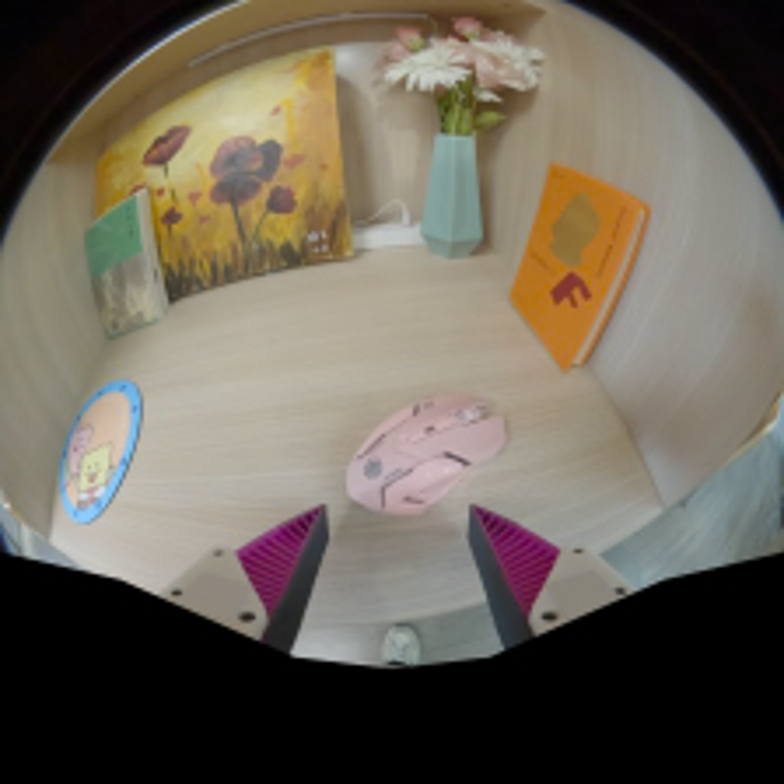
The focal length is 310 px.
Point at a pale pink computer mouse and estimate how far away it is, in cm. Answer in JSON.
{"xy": [428, 449], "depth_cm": 18.9}
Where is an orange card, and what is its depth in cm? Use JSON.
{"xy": [575, 260], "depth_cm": 22.8}
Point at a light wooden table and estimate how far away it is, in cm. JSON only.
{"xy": [281, 386], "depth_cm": 28.0}
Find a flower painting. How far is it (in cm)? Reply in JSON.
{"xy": [232, 169], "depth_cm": 30.9}
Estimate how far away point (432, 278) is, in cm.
39.9
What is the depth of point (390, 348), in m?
0.308
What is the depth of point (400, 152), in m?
0.398
